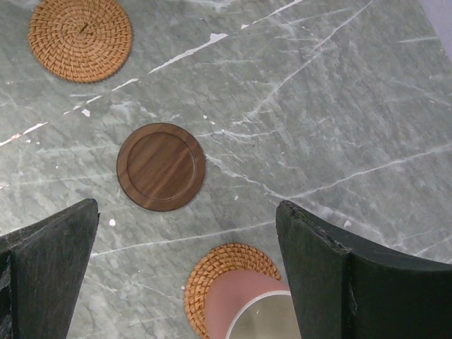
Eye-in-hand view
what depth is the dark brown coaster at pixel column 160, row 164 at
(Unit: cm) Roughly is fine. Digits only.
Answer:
31
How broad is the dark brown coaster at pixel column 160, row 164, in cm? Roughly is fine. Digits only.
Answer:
9
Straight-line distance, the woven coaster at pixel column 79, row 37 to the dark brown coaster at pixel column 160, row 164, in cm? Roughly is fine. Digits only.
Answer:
15
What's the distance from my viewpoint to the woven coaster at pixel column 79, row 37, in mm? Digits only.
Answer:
304
